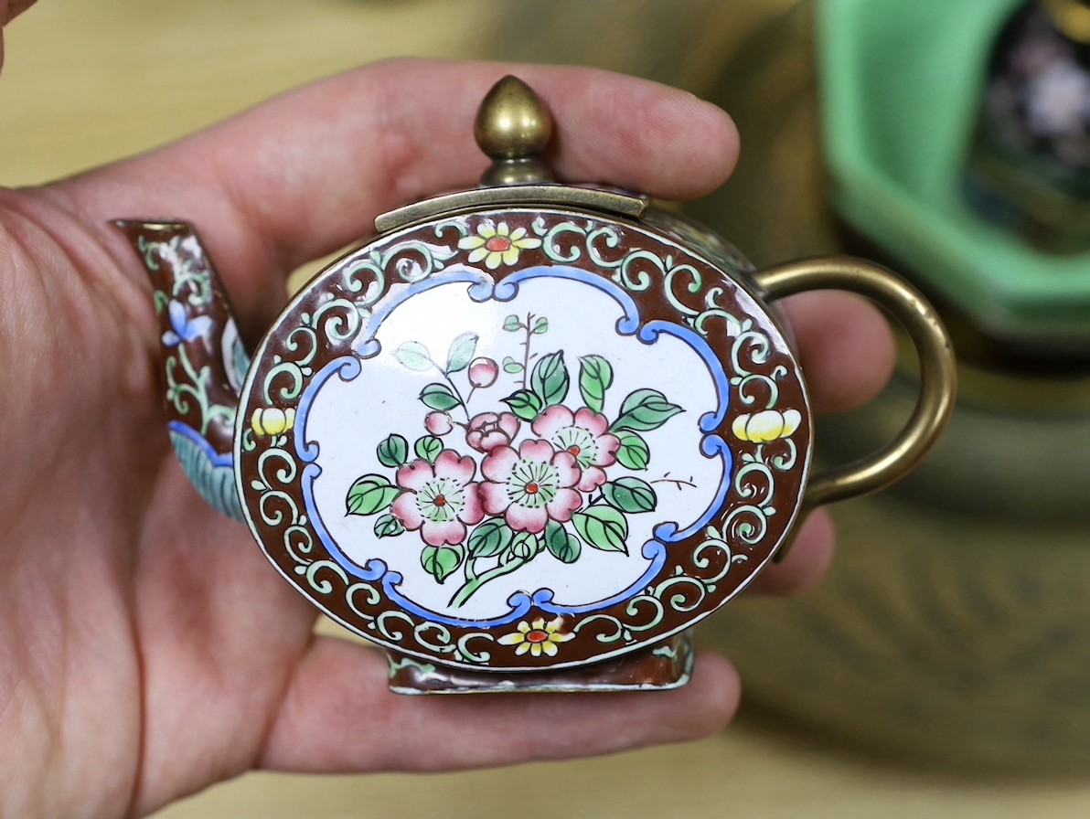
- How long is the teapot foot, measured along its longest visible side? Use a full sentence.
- The estimate for the length of the teapot foot is 4 centimetres.
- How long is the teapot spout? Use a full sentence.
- The estimated length of the teapot spout is 4 centimetres.
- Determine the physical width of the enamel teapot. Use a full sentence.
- The enamel teapot is roughly 10 centimetres across.
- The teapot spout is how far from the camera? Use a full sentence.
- The camera is separated from the teapot spout by 24 centimetres.
